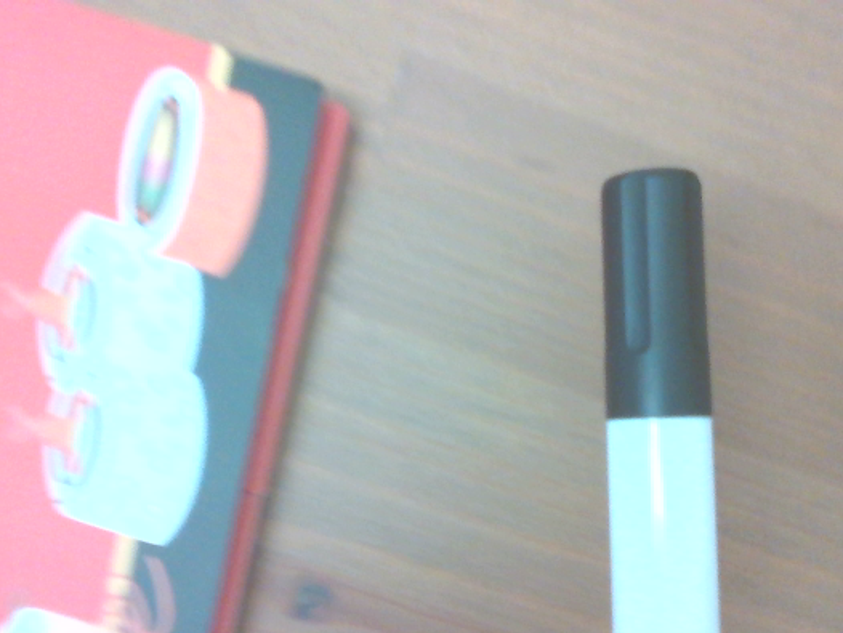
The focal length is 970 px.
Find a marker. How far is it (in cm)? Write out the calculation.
Position in the image: (665, 609)
Edges: (608, 471), (713, 468)
Span in the image = sqrt((713 - 608)^2 + (471 - 468)^2) = 105 px
Physical span: about 1.4 cm
Distance = focal length * physical span / span in the image = 970 * 1.4 / 105 = 12.9 cm
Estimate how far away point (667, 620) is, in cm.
12.6
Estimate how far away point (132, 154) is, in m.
0.16
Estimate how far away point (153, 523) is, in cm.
16.5
